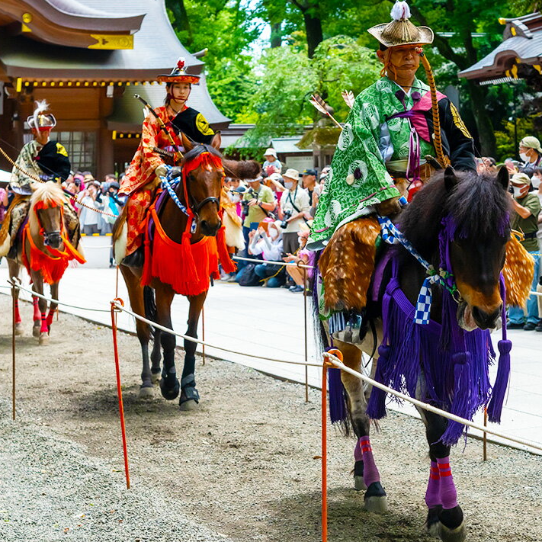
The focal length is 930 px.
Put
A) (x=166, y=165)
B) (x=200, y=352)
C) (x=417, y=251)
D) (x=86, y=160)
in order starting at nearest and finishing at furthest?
(x=417, y=251) → (x=166, y=165) → (x=200, y=352) → (x=86, y=160)

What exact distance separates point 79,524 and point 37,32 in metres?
18.2

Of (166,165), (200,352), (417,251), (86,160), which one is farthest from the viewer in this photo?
(86,160)

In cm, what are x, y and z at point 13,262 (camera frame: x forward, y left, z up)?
(1162, 324, 11)

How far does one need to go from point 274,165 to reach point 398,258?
12.3 metres

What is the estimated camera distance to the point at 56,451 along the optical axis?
623 cm

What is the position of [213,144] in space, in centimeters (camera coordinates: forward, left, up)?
(724, 45, 99)

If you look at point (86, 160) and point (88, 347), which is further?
point (86, 160)

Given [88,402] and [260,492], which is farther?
[88,402]

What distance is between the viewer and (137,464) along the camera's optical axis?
5957mm

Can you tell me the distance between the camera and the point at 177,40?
85.6 feet

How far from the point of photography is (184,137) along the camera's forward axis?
717cm

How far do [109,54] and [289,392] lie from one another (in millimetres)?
16510

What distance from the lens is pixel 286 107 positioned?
2150 centimetres

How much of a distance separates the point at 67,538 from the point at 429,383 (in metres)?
1.96

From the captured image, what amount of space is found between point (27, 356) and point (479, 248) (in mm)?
7018

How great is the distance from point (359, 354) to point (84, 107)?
19079 mm

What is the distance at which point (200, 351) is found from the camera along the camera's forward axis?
983 centimetres

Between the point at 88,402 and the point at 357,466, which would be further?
the point at 88,402

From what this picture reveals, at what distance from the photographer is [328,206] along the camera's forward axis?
16.9 feet

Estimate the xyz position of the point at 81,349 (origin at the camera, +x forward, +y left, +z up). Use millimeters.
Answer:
(10433, 2138, -884)

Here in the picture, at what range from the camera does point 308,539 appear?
4589 mm

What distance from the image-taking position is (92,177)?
2192 cm
